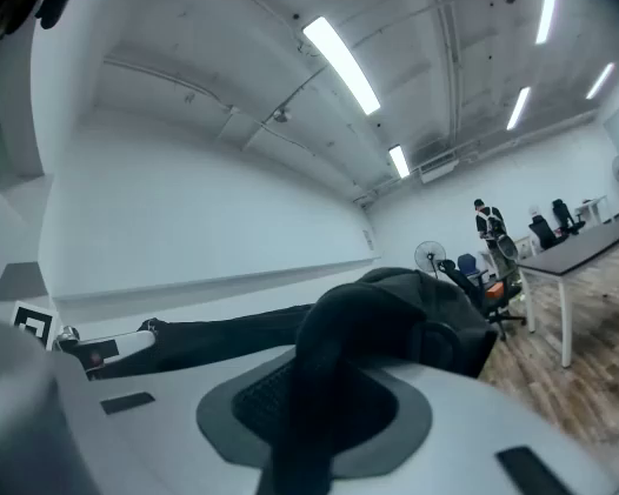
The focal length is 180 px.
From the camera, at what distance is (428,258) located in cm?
363.5

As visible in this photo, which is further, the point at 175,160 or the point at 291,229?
the point at 291,229

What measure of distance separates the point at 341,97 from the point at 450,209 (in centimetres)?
348.1

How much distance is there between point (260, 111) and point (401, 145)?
2.796 m

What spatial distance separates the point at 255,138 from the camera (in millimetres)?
2033

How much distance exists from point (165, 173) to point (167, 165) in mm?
102

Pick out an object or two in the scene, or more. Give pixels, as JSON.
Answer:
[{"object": "bag", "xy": [386, 310]}]

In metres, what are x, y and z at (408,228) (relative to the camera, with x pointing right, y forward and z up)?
(2.480, 4.076, 0.501)

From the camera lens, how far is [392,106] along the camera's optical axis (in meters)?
2.202

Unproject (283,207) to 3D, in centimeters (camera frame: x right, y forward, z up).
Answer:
(-33.0, 218.8, 50.0)

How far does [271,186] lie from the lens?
7.157 ft

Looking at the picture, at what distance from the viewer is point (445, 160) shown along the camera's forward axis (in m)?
3.094

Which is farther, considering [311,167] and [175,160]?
[311,167]

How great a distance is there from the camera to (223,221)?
1.487m

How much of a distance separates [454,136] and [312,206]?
3.387 meters

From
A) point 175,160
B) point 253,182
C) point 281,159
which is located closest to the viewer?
point 175,160

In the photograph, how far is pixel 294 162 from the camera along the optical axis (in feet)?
8.698

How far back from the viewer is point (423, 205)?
388.0 cm
